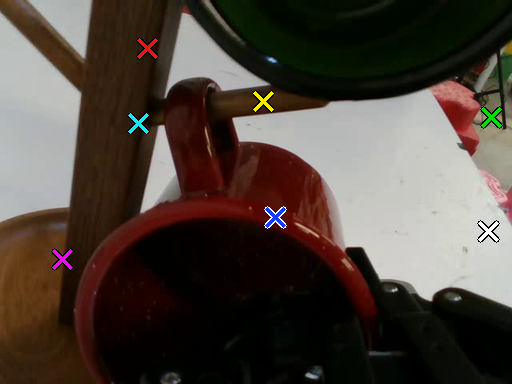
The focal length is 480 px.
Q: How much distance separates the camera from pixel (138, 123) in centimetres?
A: 16.4
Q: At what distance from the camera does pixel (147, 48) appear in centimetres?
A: 14.9
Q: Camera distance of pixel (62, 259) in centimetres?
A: 26.3
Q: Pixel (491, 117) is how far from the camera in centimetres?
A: 263.9
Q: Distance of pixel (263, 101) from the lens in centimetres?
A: 15.5
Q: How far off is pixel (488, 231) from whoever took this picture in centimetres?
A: 45.5
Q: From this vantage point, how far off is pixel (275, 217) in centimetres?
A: 12.7
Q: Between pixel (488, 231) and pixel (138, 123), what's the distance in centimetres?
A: 39.3
